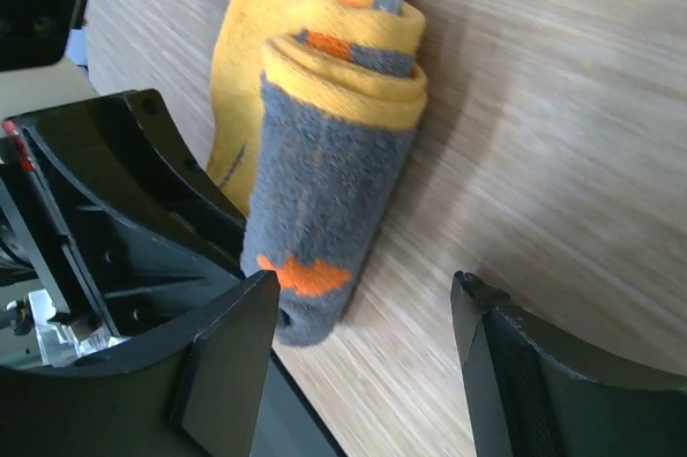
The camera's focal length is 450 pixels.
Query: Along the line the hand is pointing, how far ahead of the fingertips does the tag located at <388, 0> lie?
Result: About 6.1 cm.
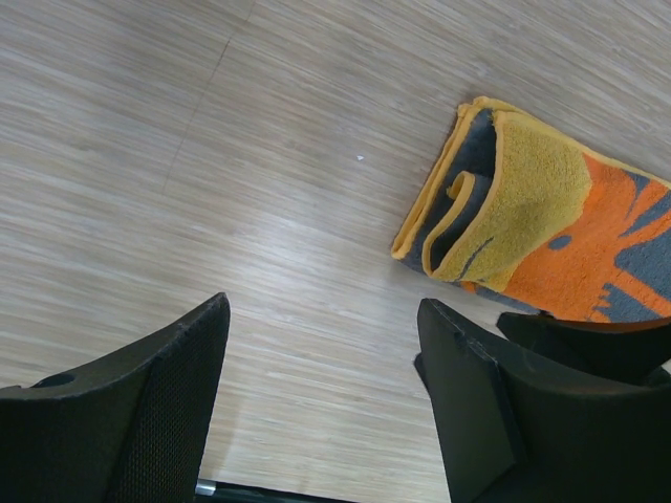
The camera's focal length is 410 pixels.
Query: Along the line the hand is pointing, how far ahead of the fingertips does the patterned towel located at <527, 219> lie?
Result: About 10.2 cm.
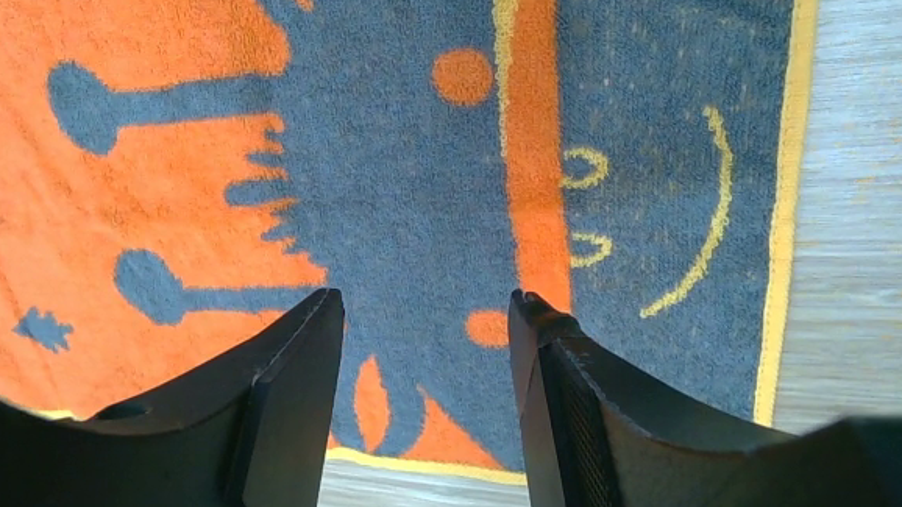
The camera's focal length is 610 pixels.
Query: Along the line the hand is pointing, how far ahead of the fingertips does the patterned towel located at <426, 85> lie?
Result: About 7.8 cm.
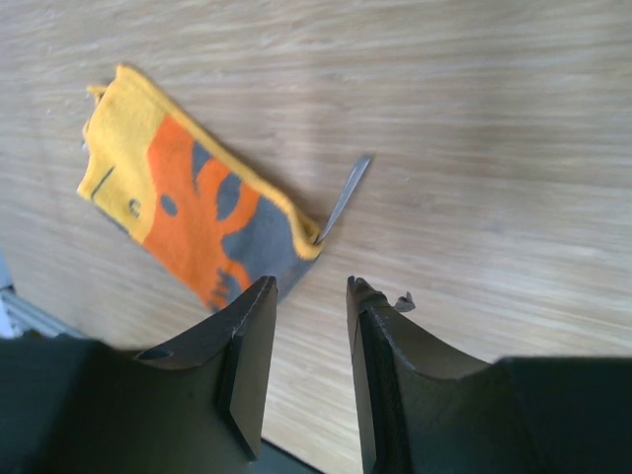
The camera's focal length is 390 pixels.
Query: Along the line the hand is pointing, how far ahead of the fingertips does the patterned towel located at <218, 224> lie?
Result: About 10.9 cm.
